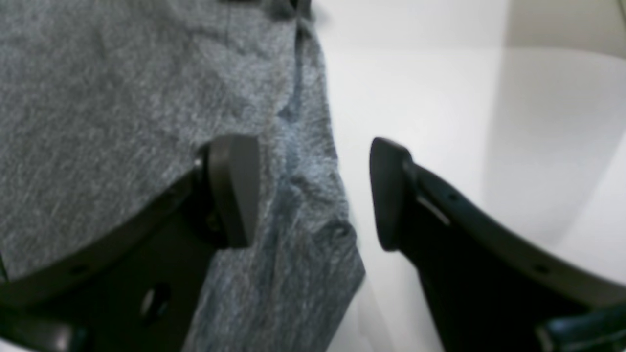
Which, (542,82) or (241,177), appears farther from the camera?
(542,82)

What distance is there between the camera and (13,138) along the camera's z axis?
0.523 ft

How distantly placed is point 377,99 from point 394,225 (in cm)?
12.2

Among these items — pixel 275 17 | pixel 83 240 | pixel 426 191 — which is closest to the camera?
pixel 426 191

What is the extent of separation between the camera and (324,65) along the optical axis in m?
0.189

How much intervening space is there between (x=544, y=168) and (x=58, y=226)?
1.026ft

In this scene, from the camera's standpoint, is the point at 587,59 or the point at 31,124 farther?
the point at 587,59

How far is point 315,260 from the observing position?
0.159 metres

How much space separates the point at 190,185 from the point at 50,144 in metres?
0.145

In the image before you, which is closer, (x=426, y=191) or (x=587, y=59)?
(x=426, y=191)

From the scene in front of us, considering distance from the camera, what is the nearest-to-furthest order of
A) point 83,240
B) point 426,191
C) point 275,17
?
1. point 426,191
2. point 83,240
3. point 275,17

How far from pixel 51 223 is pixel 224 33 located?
0.160 metres

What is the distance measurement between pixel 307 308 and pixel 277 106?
0.125m

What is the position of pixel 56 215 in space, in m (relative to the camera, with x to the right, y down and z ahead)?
(-0.147, 0.023, 0.152)

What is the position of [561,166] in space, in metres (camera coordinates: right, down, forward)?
(0.178, -0.007, 0.190)

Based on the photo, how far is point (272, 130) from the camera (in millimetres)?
172

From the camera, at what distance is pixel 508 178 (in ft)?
0.603

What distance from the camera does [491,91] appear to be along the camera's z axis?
198mm

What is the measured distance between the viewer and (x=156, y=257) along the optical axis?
0.065 m

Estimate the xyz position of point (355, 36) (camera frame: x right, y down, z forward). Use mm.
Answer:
(31, -103, 197)

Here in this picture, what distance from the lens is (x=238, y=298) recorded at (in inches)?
5.97

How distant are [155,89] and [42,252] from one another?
0.113 meters

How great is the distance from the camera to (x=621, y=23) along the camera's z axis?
228 millimetres
